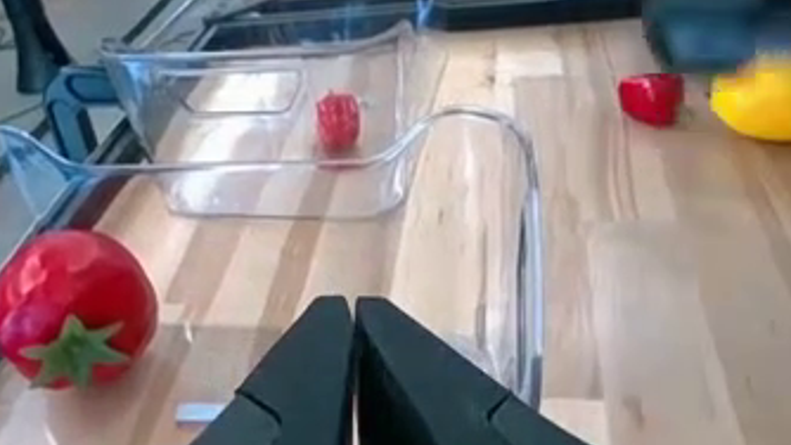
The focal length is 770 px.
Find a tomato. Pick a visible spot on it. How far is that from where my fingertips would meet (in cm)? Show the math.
Where the fingertips would meet: at (358, 337), depth ≈ 11.0 cm
Tomato: at (74, 306), depth ≈ 31.1 cm
Ahead = object depth - fingertip depth = 31.1 - 11.0 = 20.1 cm
Right of the fingertips ≈ -9.6 cm
Down from the fingertips ≈ 2.3 cm
Total distance = √(ahead² + right² + down²) = √(20.1² + (-9.6)² + 2.3²) = 22.4 cm
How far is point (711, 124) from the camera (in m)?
0.44
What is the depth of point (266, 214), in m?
0.44
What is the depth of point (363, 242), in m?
0.40
